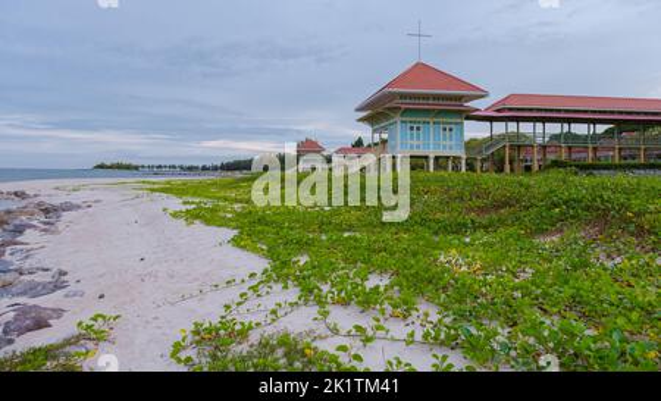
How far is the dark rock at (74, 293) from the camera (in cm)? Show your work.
Opposite edges: (63, 295), (84, 293)
Real size ≈ 33.5 cm
Size in the image = sqrt((84 - 63)^2 + (295 - 293)^2) = 21 px
Focal length ≈ 450 px
Distance = focal length * real size / size in the image = 450 * 33.5 / 21 = 717.9 cm
